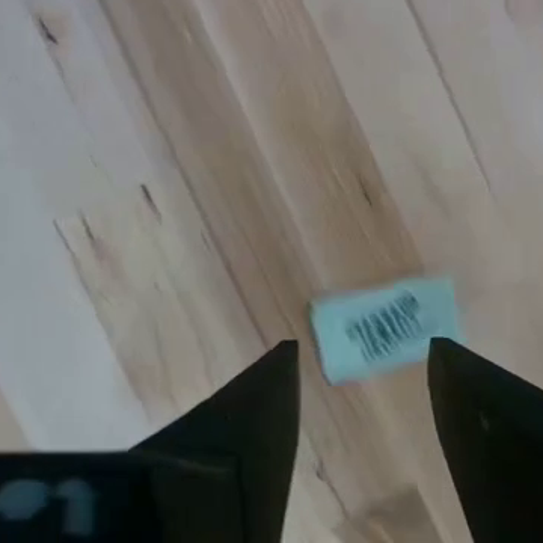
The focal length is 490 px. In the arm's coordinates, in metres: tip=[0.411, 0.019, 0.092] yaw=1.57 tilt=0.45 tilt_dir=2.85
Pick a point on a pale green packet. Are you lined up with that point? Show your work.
Pale green packet: pixel (376, 325)
Where the gripper would land: (318, 341)
Error right in the image ≈ 0.025 m
Error up in the image ≈ 0.006 m
Image right, in the arm's axes = (cos(yaw), sin(yaw)) = (cos(1.57), sin(1.57)) = (0.001, 1.000)
Image up, in the arm's axes = (-sin(yaw), cos(yaw)) = (-1.000, 0.001)
Move = error right × image right + error up × image up = 0.025 × (0.001, 1.000) + 0.006 × (-1.000, 0.001) = (-0.006, 0.025) m
New position = tip + move = (0.411, 0.019) + (-0.006, 0.025) = (0.405, 0.044) m
Length of the move = √((-0.006)² + 0.025²) = 0.026 m
Lined up (within 0.02 m)? 0.026 ≥ 0.02, so no
